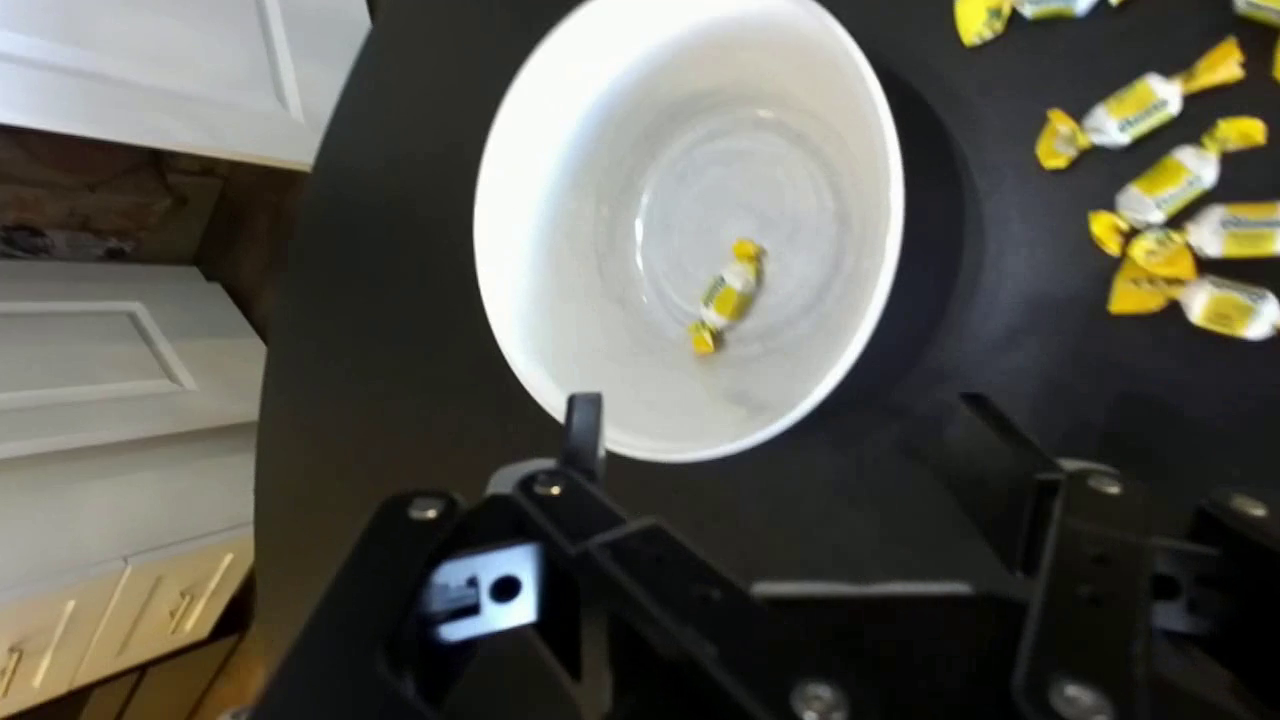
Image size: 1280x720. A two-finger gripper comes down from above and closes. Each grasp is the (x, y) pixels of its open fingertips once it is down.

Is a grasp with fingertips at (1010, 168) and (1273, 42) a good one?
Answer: Yes

